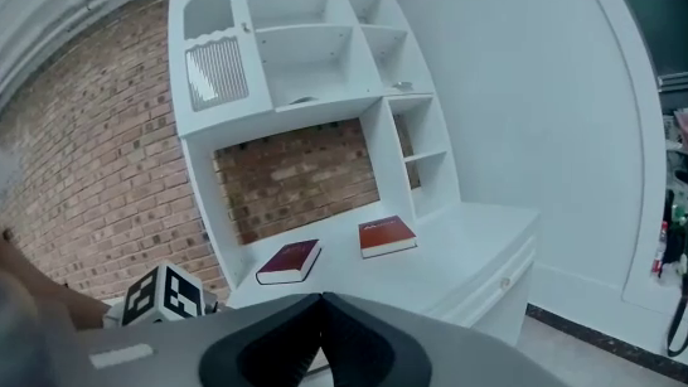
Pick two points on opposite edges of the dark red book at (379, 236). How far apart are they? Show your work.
Real size ~ 16.3 cm
Edges: (361, 241), (410, 230)
Size in pixels = sqrt((410 - 361)**2 + (241 - 230)**2) = 50 px
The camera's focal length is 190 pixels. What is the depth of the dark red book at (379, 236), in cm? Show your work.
Distance from the camera = focal length * real size / size in pixels = 190 * 16.3 / 50 = 61.9 cm
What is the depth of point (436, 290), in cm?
32.6
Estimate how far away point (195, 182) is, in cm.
50.7
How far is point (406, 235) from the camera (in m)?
0.550
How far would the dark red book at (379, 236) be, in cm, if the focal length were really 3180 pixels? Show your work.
Distance from the camera = focal length * real size / size in pixels = 3180 * 16.3 / 50 = 1036.7 cm
